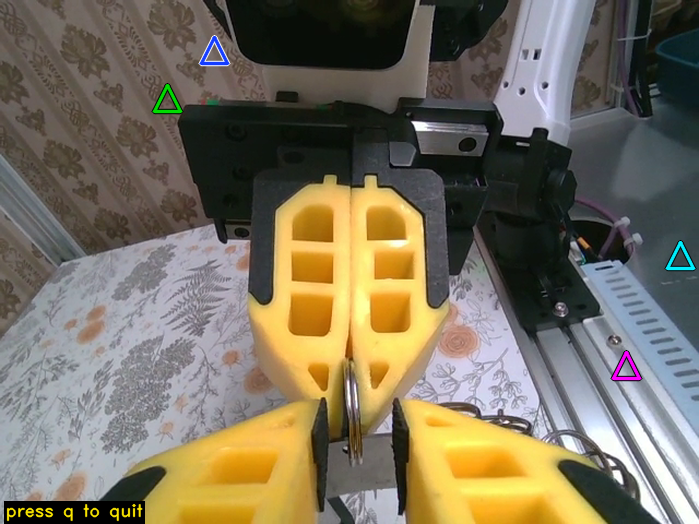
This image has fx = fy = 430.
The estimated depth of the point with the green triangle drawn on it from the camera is 65.2 centimeters.
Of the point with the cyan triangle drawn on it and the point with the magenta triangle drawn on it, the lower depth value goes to the point with the magenta triangle drawn on it.
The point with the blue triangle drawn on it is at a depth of 60.9 centimeters.
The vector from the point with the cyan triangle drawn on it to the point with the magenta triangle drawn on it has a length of 15.0 centimeters.
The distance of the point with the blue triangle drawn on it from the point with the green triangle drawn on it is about 11.0 centimeters.
